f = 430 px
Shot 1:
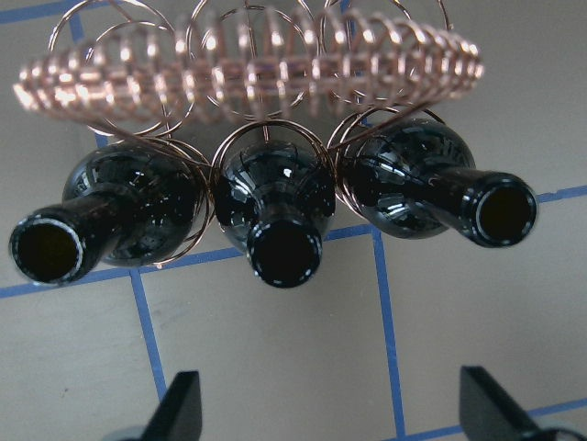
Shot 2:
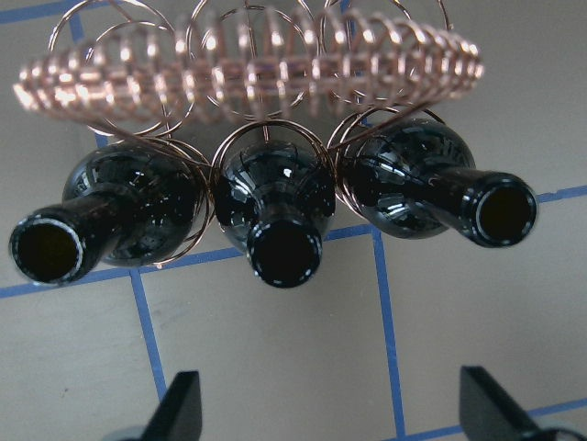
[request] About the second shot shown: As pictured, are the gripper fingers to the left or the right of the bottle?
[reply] right
